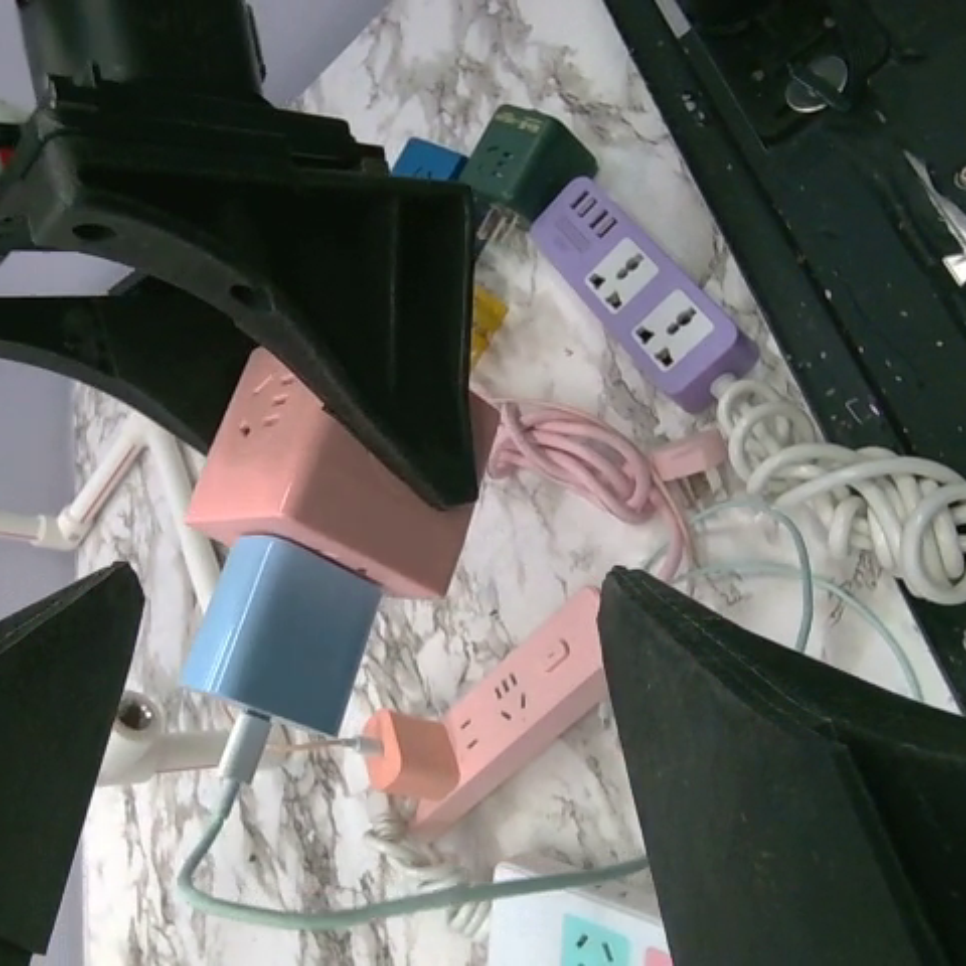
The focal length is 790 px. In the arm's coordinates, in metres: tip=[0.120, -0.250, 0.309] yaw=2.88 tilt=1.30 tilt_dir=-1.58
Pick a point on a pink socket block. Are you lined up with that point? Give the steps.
Pink socket block: pixel (286, 473)
Where the gripper would land if it went straight down: (825, 686)
Error right in the image ≈ -0.037 m
Error up in the image ≈ 0.036 m
Image right, in the arm's axes = (cos(yaw), sin(yaw)) = (cos(2.88), sin(2.88)) = (-0.966, 0.259)
Image up, in the arm's axes = (-sin(yaw), cos(yaw)) = (-0.259, -0.966)
Move = error right · image right + error up · image up = -0.037 · (-0.966, 0.259) + 0.036 · (-0.259, -0.966) = (0.026, -0.044) m
Target = tip + move = (0.120, -0.250) + (0.026, -0.044) = (0.146, -0.294) m
Distance to move = √(0.026² + (-0.044)²) = 0.051 m
Lined up (within 0.02 m)? 0.051 ≥ 0.02, so no
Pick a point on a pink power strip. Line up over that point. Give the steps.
Pink power strip: pixel (550, 683)
Where the gripper would land if it went straight down: (825, 686)
Error right in the image ≈ -0.119 m
Error up in the image ≈ 0.007 m
Image right, in the arm's axes = (cos(yaw), sin(yaw)) = (cos(2.88), sin(2.88)) = (-0.966, 0.259)
Image up, in the arm's axes = (-sin(yaw), cos(yaw)) = (-0.259, -0.966)
Move = error right · image right + error up · image up = -0.119 · (-0.966, 0.259) + 0.007 · (-0.259, -0.966) = (0.113, -0.038) m
Target = tip + move = (0.120, -0.250) + (0.113, -0.038) = (0.233, -0.288) m
Distance to move = √(0.113² + (-0.038)²) = 0.119 m
Lined up already (within 0.02 m)? 0.119 ≥ 0.02, so no
